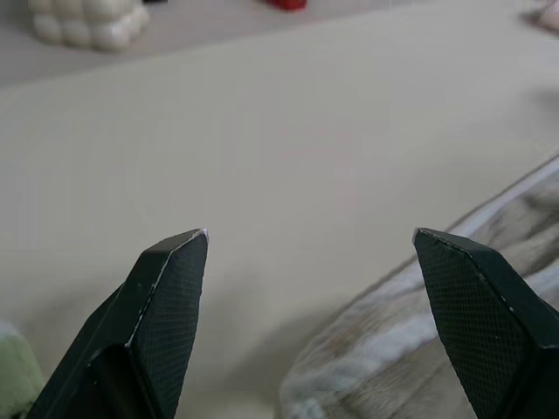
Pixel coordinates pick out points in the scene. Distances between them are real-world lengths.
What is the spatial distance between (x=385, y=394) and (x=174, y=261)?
0.108 meters

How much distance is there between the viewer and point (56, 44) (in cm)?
32.7

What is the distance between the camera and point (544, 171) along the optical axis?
26.5 centimetres

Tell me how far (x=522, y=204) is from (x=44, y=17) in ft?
1.392

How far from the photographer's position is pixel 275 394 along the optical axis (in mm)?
135

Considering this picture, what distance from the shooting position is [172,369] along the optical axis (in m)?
0.071

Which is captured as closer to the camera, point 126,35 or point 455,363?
point 455,363

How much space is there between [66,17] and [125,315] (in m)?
0.355

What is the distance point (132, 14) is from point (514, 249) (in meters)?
0.403

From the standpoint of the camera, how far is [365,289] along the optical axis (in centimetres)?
17.4

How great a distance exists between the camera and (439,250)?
0.088 metres

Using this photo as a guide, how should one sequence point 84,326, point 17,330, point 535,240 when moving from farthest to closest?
point 535,240, point 17,330, point 84,326

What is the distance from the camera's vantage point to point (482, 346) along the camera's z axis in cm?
6.9

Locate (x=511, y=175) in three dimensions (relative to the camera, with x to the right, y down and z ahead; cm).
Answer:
(17.8, -2.7, 25.9)

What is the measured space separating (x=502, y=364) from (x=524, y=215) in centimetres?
20.3

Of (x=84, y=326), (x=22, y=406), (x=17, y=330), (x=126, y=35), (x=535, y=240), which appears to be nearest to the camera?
(x=84, y=326)

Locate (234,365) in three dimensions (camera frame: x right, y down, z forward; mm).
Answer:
(-18, 64, 140)

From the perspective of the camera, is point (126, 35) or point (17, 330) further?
point (126, 35)

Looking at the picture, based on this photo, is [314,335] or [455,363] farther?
[314,335]

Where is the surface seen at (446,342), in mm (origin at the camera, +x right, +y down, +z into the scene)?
(42, 33, 84)

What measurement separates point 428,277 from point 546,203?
194 mm

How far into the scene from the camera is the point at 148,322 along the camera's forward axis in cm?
6.3

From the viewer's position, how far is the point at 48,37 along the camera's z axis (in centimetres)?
32.2
